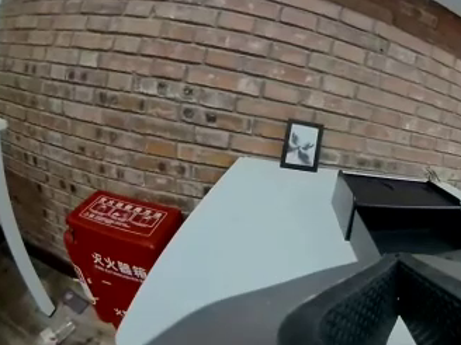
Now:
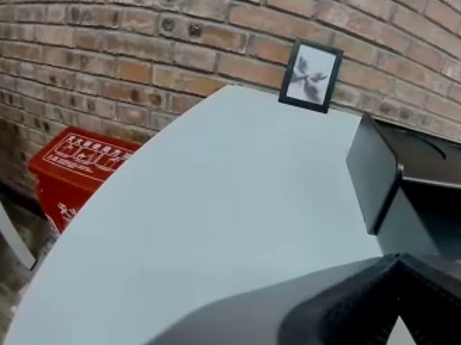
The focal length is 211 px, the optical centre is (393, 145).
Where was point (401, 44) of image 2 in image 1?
[366, 112]
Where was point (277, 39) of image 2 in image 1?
[274, 121]
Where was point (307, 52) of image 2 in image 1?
[297, 129]
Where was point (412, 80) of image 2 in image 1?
[379, 137]
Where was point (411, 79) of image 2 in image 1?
[378, 137]
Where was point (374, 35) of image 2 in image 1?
[345, 110]
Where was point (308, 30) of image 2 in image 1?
[296, 112]
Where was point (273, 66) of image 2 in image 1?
[273, 141]
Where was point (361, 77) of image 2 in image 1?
[340, 142]
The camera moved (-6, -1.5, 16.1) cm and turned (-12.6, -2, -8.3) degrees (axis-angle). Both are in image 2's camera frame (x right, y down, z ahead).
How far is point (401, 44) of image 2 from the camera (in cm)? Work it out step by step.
Match in image 1: (366, 112)
Lens distortion: too large to triangulate
Depth by eye ≈ 50.3 cm
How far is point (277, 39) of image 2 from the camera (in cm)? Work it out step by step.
Match in image 1: (274, 121)
Lens distortion: too large to triangulate
Depth by eye ≈ 40.3 cm
